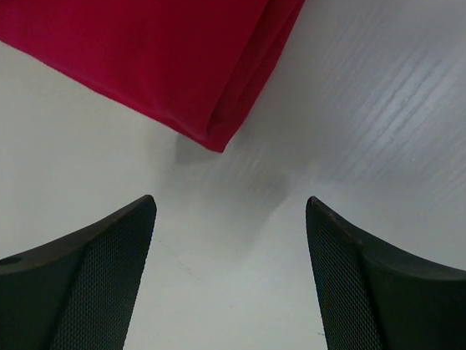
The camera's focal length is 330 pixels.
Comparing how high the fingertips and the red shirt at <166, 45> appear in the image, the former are lower.
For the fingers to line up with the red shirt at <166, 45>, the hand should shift 0.024 m left.
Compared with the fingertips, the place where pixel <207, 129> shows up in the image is higher.
